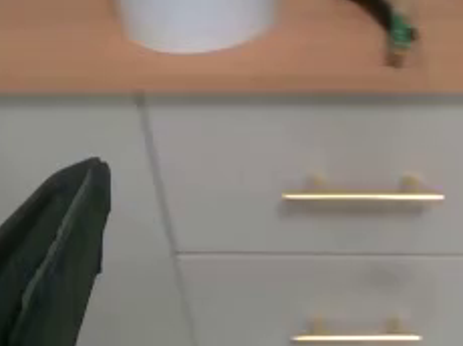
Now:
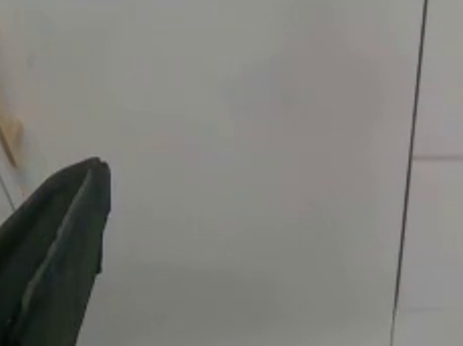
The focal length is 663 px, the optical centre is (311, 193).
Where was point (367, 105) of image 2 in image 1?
[122, 215]
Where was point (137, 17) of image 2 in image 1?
out of view
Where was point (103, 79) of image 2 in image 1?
out of view
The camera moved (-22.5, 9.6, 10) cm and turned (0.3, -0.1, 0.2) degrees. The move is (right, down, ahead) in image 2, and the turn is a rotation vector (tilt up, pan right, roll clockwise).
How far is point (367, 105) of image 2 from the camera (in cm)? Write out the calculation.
Match in image 1: (122, 215)
Lens distortion: small
Corrected for the turn = (122, 215) rotated by (-0.3, 0.1, -0.2) degrees = (123, 219)
Disparity in x = 123 - 367 = -244 px
Pixels from centre = 123 - 311 = -188 px
Depth = (focal length * move right - pixels from centre * move ahead) / disparity = (663 * (-22.5) - (-188) * 10) / (-244) = (-14917.5 - (-1880)) / (-244) = -13037.5 / (-244) = 53.4 cm
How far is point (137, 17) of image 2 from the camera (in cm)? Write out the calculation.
Match in image 1: out of view, so can't triangulate
Depth by eye ≈ 48.6 cm
